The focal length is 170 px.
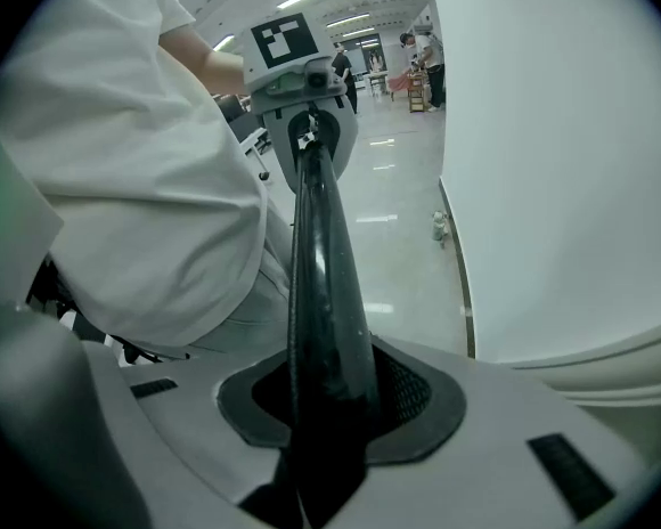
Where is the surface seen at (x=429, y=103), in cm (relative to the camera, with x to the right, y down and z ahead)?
(201.4, -334.7, 238.6)

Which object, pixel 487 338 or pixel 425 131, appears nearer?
pixel 487 338

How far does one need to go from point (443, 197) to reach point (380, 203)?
1.804 feet

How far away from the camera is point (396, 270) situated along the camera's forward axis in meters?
1.072

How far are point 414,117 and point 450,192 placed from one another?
250.1cm

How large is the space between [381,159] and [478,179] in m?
1.543

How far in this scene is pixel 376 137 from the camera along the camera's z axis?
221.1cm

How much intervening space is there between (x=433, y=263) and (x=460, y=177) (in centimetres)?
56.6

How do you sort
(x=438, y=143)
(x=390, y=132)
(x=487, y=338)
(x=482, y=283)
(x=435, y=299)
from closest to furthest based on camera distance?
(x=487, y=338) → (x=482, y=283) → (x=435, y=299) → (x=438, y=143) → (x=390, y=132)

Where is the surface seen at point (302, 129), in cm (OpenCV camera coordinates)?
(-3.5, -15.7, 16.8)

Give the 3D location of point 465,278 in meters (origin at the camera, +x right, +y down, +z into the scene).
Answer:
(0.758, 0.094, 0.818)

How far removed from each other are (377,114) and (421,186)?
2.926 m

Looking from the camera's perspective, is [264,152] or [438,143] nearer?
[438,143]

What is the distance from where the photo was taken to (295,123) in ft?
0.495

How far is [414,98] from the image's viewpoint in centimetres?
244.0

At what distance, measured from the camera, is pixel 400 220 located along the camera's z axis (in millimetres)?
1262

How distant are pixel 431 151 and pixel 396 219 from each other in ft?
4.032

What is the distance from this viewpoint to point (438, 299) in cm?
87.9

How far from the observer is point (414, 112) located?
242.4 cm

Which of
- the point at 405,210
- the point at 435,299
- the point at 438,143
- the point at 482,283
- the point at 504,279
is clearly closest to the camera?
the point at 504,279

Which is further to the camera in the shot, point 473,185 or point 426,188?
point 426,188

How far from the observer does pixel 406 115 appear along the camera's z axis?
2415 millimetres

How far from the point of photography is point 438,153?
1.544 m
